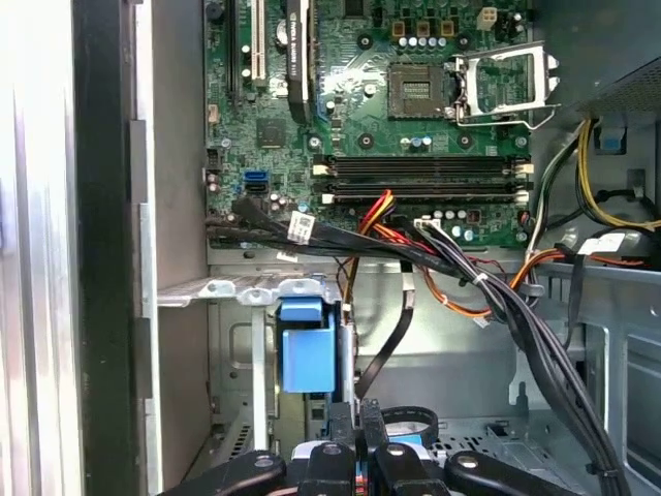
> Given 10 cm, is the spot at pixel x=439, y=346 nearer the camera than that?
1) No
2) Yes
1)
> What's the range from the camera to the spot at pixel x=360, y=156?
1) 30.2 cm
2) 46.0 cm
1)
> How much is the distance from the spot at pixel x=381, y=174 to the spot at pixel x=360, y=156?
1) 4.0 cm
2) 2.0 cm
2)
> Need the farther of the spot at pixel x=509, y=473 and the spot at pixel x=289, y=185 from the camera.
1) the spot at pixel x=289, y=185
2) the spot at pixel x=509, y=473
1)
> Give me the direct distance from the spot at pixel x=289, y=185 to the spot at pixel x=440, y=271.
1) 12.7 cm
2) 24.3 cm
1)
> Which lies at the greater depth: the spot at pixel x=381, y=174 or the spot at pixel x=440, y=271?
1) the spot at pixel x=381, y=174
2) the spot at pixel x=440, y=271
1)
